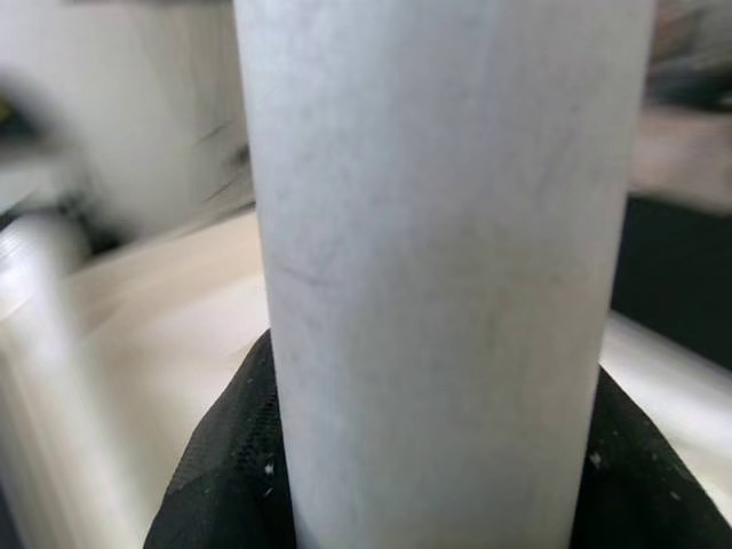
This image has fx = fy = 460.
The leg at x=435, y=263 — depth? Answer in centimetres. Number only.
5.5

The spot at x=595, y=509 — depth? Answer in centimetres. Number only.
6.1

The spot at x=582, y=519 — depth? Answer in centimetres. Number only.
6.1

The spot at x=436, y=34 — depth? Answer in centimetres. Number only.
5.1

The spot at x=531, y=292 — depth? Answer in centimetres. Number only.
5.7

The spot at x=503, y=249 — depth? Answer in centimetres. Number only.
5.5

